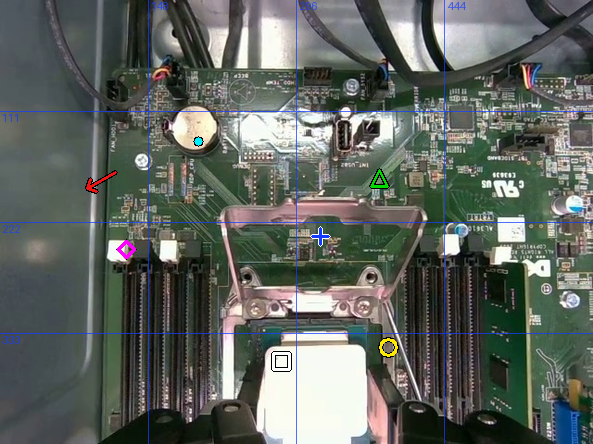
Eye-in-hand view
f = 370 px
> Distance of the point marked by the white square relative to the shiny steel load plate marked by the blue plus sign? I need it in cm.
5.6
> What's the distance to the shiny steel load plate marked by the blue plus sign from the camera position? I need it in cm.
16.7
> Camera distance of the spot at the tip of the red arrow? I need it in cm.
15.4
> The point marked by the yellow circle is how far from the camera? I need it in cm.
16.4
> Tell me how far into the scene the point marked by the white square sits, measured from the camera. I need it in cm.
15.2
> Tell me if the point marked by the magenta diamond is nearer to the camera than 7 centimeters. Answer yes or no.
no
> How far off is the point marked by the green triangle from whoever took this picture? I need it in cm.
16.9
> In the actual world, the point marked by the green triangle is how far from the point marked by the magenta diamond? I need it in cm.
11.4
